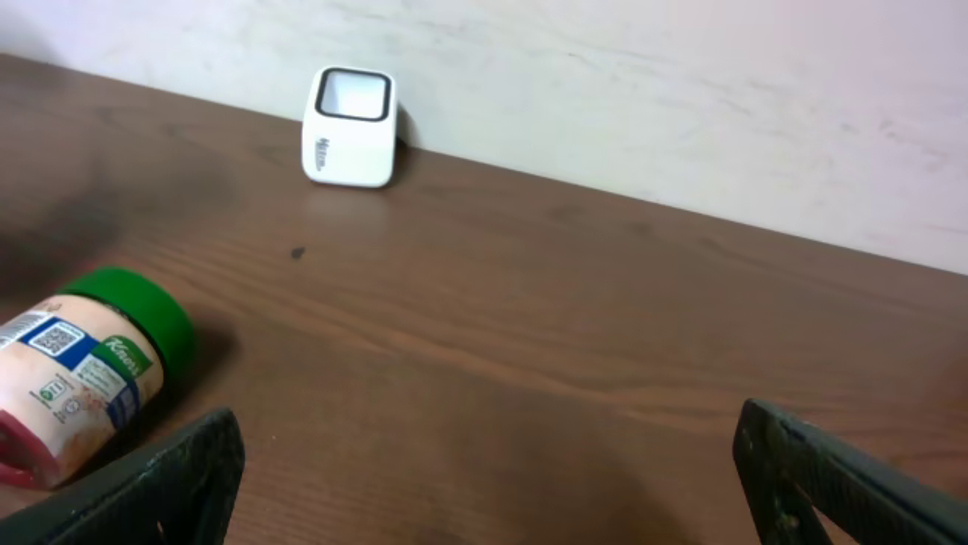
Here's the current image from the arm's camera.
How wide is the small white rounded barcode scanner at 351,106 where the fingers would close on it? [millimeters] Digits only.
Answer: 86
